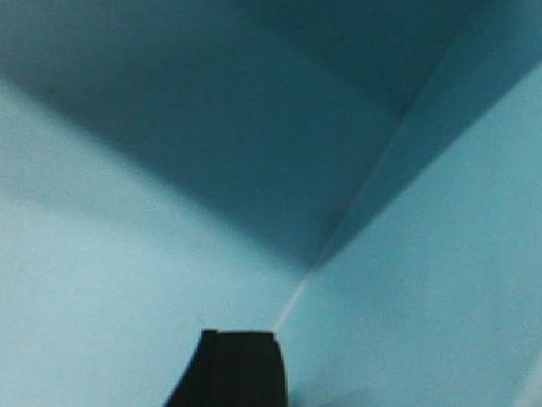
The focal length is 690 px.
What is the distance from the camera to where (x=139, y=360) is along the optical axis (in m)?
0.19

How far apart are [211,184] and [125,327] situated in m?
0.04

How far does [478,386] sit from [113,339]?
139mm

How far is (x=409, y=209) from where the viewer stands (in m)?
0.13

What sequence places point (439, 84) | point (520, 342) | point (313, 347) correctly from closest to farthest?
point (520, 342) → point (313, 347) → point (439, 84)

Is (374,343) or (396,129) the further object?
(396,129)

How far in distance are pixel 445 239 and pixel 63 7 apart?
0.13m

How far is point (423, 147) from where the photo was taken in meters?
0.15

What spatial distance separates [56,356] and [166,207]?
49 mm

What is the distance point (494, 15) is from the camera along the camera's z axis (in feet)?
0.51

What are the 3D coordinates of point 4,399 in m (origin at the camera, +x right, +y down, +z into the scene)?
(-0.070, 0.052, 0.190)

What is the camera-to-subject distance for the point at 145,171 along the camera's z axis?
186mm

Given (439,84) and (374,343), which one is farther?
(439,84)

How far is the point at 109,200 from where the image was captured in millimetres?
186

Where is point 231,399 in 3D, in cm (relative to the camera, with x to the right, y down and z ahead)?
(-0.5, 2.6, 9.3)

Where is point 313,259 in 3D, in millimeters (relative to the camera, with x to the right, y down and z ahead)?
(11, 15, 185)

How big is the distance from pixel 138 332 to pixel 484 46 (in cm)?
11.5

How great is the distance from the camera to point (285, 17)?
0.597ft

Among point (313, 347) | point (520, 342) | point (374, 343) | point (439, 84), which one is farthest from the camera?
point (439, 84)

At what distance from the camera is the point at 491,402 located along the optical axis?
6.2cm

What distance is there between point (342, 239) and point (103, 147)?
2.68 inches

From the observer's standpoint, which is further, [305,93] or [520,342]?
[305,93]

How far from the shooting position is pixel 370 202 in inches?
6.45
